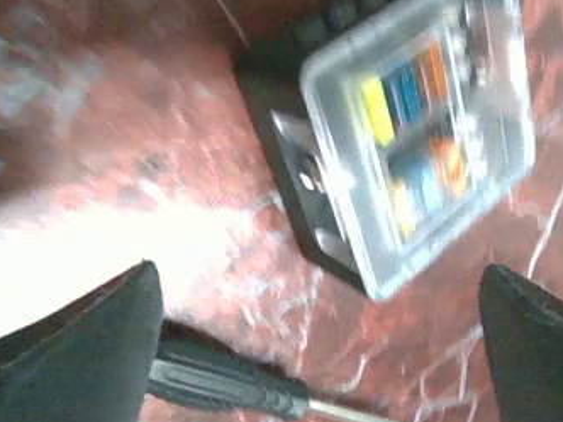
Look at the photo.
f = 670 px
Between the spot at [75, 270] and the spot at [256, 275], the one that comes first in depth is the spot at [75, 270].
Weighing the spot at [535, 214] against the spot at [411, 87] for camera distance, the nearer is the spot at [411, 87].
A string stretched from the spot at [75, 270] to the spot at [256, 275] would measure 2.4 inches.
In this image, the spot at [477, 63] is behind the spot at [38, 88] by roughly 1.7 inches.
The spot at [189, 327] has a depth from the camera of 8.3 inches.
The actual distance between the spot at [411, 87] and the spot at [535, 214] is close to 6.3 inches.
